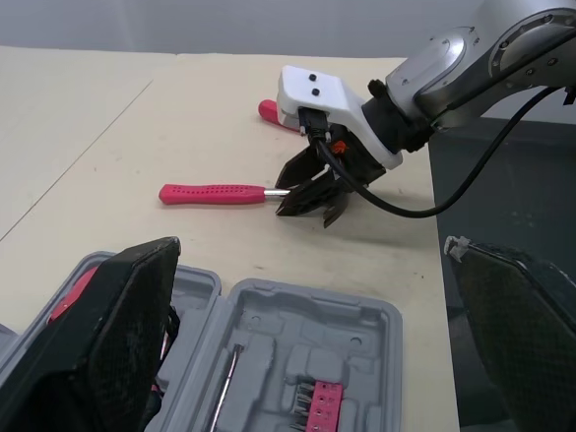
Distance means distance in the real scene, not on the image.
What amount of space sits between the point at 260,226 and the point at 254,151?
0.118m

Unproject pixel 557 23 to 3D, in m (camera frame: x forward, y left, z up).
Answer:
(0.214, -0.150, 0.107)

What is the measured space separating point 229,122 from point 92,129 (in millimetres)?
178

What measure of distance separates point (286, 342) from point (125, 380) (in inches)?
7.80

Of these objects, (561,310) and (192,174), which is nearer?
(561,310)

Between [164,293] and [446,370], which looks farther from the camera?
[446,370]

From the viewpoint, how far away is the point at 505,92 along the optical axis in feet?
0.822

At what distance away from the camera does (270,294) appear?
10.74 inches

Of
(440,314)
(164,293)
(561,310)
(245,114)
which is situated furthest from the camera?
(245,114)

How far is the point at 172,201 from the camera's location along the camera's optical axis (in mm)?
369

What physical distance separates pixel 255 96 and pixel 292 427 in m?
0.415

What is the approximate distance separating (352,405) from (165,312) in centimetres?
16.9

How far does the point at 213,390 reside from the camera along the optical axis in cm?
22.8

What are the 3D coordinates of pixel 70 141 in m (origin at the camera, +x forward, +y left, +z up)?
(0.467, 0.268, 0.092)

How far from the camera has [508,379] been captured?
0.077 metres

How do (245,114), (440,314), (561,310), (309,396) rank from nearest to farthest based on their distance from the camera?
(561,310) → (309,396) → (440,314) → (245,114)

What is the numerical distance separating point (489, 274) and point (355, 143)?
0.709ft

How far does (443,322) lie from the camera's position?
10.63 inches

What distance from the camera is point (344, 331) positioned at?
261mm

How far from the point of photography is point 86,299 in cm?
6.6

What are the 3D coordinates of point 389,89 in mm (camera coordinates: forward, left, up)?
(276, -73, 91)

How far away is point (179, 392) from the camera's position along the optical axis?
0.747 ft

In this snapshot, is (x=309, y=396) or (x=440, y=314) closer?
(x=309, y=396)
